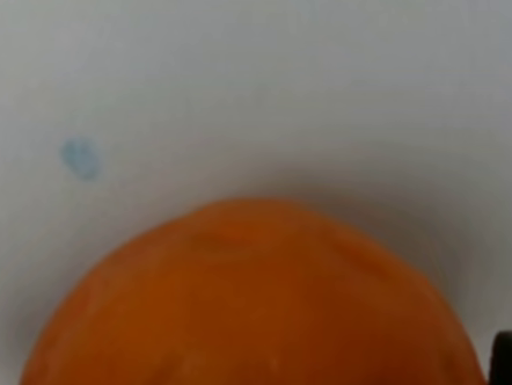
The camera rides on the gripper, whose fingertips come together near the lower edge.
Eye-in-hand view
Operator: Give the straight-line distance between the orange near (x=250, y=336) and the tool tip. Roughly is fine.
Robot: 3 cm
